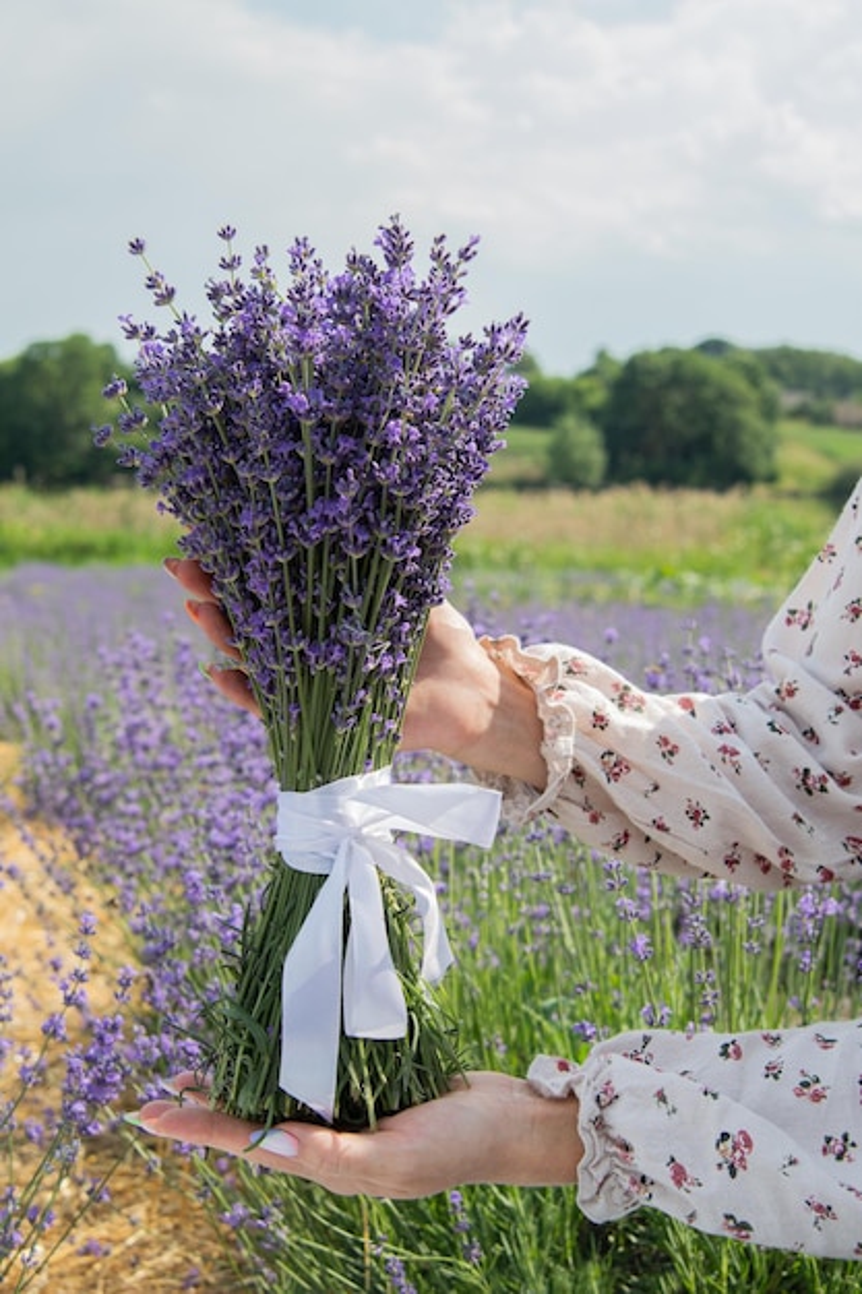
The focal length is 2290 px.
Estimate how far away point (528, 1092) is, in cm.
102.6
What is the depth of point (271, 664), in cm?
96.4
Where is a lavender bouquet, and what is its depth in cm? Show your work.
Location: (329, 635)
Endpoints: (304, 244), (342, 1125)
Apparent span = sqrt((342 - 304)**2 + (1125 - 244)**2) = 882 px
Actual span ~ 37.2 cm
Depth = focal length * actual span / apparent span = 2290 * 37.2 / 882 = 96.6 cm
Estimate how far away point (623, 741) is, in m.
1.123
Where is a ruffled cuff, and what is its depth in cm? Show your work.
Location: (550, 718)
Endpoints: (536, 648), (536, 815)
Apparent span = 815 - 648 = 167 px
Actual span ~ 8.2 cm
Depth = focal length * actual span / apparent span = 2290 * 8.2 / 167 = 112.4 cm
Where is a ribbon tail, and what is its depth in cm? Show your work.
Location: (315, 1001)
Endpoints: (306, 1104), (342, 850)
Apparent span = sqrt((342 - 306)**2 + (1104 - 850)**2) = 257 px
Actual span ~ 10.7 cm
Depth = focal length * actual span / apparent span = 2290 * 10.7 / 257 = 95.3 cm
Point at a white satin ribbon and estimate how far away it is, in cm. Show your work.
Location: (350, 869)
Endpoints: (300, 1100), (399, 782)
Apparent span = sqrt((399 - 300)**2 + (1100 - 782)**2) = 333 px
Actual span ~ 14.2 cm
Depth = focal length * actual span / apparent span = 2290 * 14.2 / 333 = 97.7 cm
